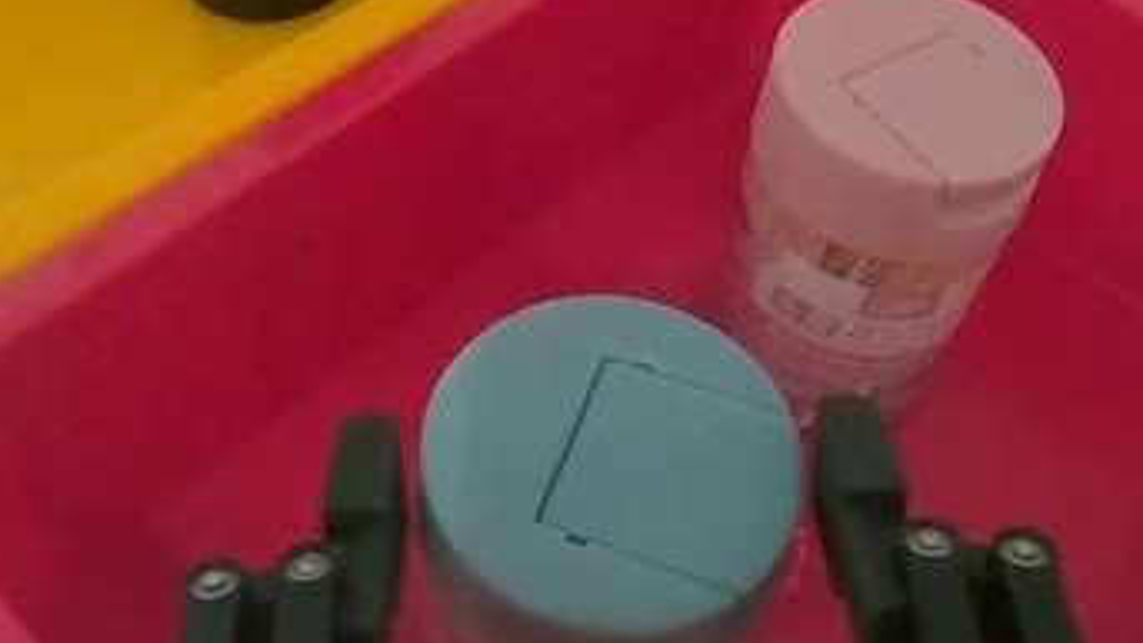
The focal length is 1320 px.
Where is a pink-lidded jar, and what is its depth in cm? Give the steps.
Location: (911, 108)
Endpoints: (751, 147), (994, 256)
Span in pixels = √((994 − 751)² + (256 − 147)²) = 266 px
Real span ≈ 4.5 cm
Depth = focal length × real span ÷ span in pixels = 1320 × 4.5 ÷ 266 = 22.3 cm
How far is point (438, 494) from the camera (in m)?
0.17
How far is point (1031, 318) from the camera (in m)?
0.29
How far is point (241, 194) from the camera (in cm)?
21.1
